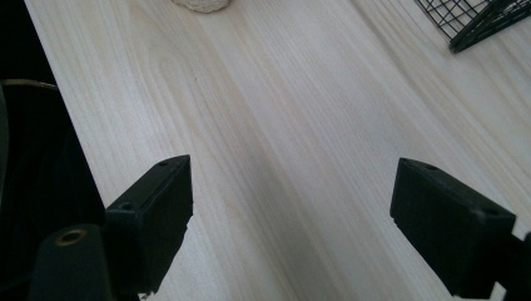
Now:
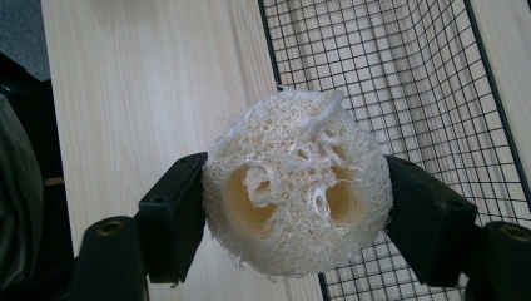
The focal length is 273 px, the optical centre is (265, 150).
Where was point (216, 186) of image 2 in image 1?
moved
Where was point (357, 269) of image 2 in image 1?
out of view
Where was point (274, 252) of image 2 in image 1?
out of view
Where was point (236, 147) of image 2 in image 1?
moved
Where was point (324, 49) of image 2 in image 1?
out of view
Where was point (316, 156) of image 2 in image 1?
out of view
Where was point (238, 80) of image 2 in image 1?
out of view
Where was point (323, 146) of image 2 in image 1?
out of view
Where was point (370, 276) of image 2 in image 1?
out of view
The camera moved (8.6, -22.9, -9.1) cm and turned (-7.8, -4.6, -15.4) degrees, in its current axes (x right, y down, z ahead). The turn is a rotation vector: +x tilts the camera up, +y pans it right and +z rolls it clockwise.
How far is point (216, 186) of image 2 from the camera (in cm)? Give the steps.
In image 1: it moved, so can't triangulate
Estimated depth ≈ 7.6 cm
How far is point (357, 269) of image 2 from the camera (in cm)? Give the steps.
In image 1: out of view, so can't triangulate
Estimated depth ≈ 25.4 cm
